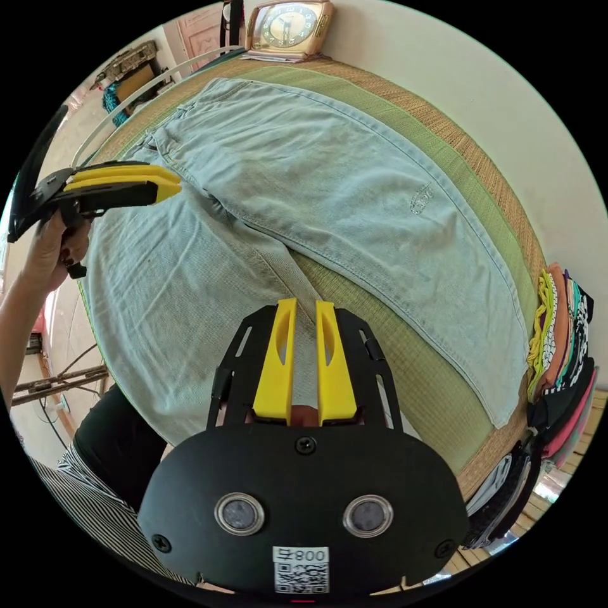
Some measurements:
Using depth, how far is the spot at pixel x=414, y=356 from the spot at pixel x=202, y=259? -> 24.8 cm
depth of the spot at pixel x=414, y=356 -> 16.7 cm
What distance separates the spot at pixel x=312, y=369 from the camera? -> 16.1 cm
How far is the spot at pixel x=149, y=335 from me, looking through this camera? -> 15.4 cm
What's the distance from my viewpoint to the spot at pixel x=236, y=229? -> 16.7 cm
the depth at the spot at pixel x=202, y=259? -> 16.2 cm
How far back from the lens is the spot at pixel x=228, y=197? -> 16.1 cm
